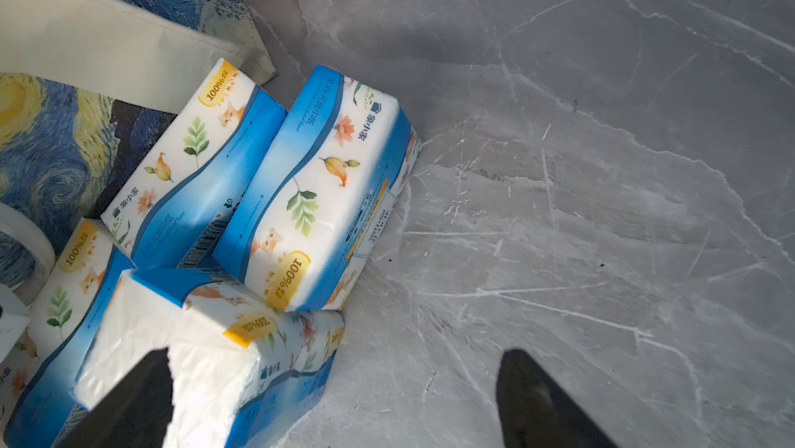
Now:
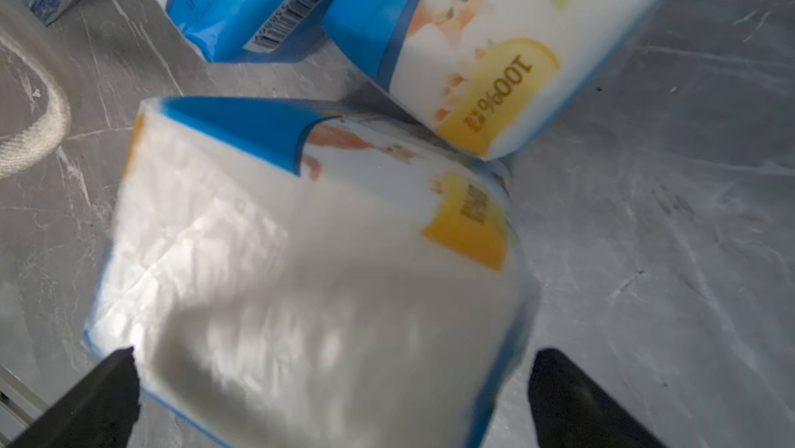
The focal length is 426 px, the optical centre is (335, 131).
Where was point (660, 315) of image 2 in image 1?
[450, 402]
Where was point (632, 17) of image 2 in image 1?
[337, 235]
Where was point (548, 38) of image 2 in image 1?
[304, 249]
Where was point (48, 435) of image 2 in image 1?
on the gripper
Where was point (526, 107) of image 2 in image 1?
[301, 283]
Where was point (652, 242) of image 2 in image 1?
[435, 351]
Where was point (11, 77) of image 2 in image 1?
hidden
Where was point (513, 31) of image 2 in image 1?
[291, 248]
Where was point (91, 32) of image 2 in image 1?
hidden
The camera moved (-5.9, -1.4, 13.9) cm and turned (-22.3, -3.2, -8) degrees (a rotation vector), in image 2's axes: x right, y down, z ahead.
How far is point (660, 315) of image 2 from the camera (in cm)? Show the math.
Same point in image 1: (450, 402)
Lens distortion: small, but non-square pixels can throw off triangulation
Depth by eye ≈ 17.7 cm
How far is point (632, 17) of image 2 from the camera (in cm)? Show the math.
Same point in image 1: (337, 235)
Lens distortion: small
Without the rotation = (337, 235) rotated by (22.3, 3.2, 8) degrees = (358, 68)
Parallax in x = 358 - 632 = -274 px
Pixels from centre = 358 - 335 = 23 px
Depth = (focal length × move right - pixels from centre × move ahead) / parallax = (426 × (-5.9) - 23 × 13.9) / (-274) = (-2513.4 - 319.7) / (-274) = -2833.1 / (-274) = 10.3 cm
